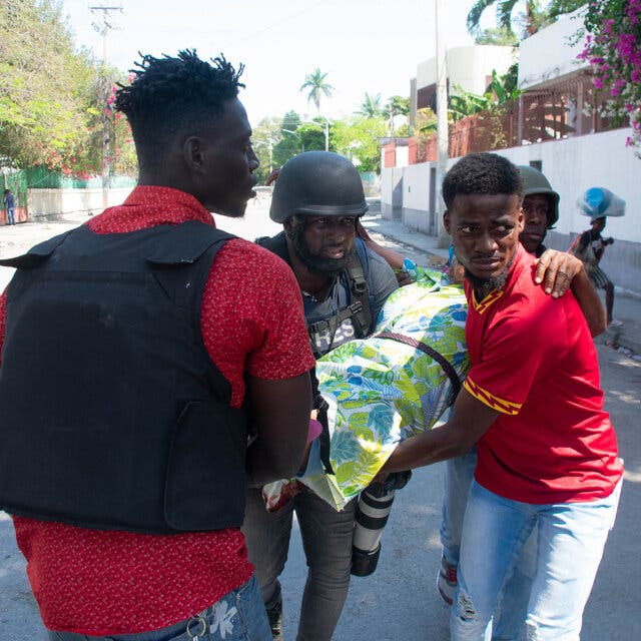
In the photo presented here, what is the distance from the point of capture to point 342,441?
1990mm

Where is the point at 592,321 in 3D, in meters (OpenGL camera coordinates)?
(0.82, 0.00, -2.12)

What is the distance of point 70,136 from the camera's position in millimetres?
23609

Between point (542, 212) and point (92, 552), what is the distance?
6.64 feet

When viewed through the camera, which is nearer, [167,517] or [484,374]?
[167,517]

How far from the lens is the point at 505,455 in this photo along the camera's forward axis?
6.73 feet

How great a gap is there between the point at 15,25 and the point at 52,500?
73.5 ft

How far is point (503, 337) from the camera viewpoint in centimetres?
183

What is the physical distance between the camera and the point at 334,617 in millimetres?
2443

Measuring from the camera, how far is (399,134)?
5653 cm

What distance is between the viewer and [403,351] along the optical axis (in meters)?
2.12

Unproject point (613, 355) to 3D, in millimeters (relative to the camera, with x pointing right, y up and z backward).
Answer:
(3319, -392, -7945)

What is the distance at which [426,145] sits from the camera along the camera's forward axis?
1035 inches

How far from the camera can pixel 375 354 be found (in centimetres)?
215

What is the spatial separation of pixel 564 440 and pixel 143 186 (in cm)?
134

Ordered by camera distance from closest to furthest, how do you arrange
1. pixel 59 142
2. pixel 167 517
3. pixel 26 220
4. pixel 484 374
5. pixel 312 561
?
1. pixel 167 517
2. pixel 484 374
3. pixel 312 561
4. pixel 59 142
5. pixel 26 220

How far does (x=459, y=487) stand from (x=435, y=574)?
3.15ft

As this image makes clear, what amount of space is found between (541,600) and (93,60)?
3807 centimetres

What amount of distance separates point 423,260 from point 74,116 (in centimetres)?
1448

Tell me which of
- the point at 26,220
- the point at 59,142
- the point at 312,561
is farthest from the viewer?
the point at 26,220

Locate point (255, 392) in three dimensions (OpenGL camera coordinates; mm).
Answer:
(-125, -138, -1354)

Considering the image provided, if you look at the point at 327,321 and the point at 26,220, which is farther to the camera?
the point at 26,220

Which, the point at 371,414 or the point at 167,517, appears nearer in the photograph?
the point at 167,517
